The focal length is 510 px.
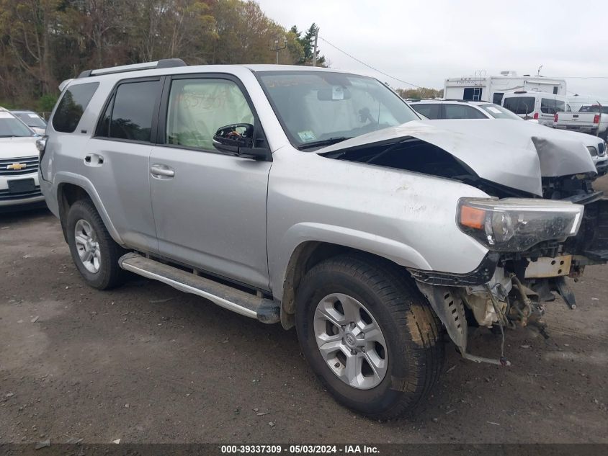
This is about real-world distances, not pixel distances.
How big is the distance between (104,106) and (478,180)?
135 inches

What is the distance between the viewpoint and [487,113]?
10.6m

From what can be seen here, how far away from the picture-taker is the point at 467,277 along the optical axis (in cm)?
236

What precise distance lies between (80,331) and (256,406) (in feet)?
6.17

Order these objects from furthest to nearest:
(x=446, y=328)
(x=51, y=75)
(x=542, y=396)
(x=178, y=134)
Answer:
(x=51, y=75)
(x=178, y=134)
(x=542, y=396)
(x=446, y=328)

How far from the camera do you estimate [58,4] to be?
31.9m

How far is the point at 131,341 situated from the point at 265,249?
5.03 ft

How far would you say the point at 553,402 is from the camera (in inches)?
122

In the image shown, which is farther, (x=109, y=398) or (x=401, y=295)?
(x=109, y=398)

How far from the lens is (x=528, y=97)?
1749 cm

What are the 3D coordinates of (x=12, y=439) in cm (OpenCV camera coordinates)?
(-162, 118, 282)

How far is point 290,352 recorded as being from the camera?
3744 mm

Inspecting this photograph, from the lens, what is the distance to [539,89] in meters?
21.8

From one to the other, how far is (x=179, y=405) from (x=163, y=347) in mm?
818

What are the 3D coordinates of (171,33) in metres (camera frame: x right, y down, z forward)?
(-9.23, -13.57, 35.37)

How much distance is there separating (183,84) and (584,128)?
48.8 feet

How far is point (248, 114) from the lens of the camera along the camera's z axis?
342 cm

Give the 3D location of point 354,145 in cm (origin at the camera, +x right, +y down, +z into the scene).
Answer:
(29, -47, 291)

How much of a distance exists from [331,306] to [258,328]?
132 centimetres

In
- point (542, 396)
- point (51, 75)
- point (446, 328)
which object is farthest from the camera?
point (51, 75)

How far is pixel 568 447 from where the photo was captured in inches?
106

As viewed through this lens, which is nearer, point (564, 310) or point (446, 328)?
point (446, 328)

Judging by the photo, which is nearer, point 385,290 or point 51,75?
point 385,290
